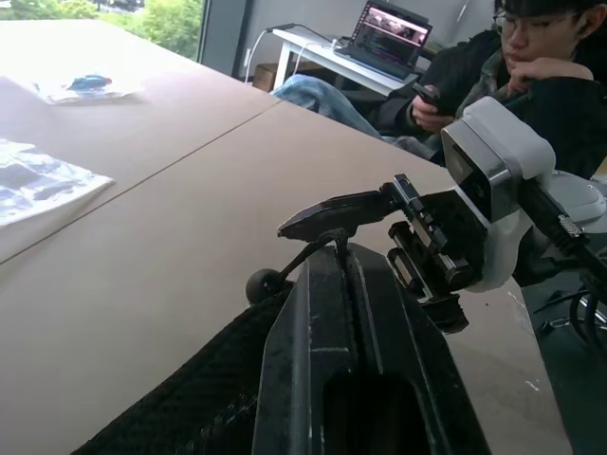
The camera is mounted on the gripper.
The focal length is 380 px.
Operator: Relative to the camera, is the person located at (493, 66) nearer than the point at (140, 293)? True or false?
Robot: false
Operator: between the point at (128, 123) and the point at (42, 260) which is further from camera
Robot: point at (128, 123)
Operator: quick q: the point at (359, 300) under 11 cm from the cam? True or false?
Robot: true
Operator: Could you estimate how far the point at (112, 94) is from the camera in centimeters? Digits only.
Robot: 47.8
Operator: Which one's further back, the point at (487, 389) or the point at (257, 136)?
Robot: point at (257, 136)
Operator: Estimate the real-world distance between the point at (42, 260) and the person located at (493, 66). Report lengths in centimeters. Digits only.
Robot: 101.6
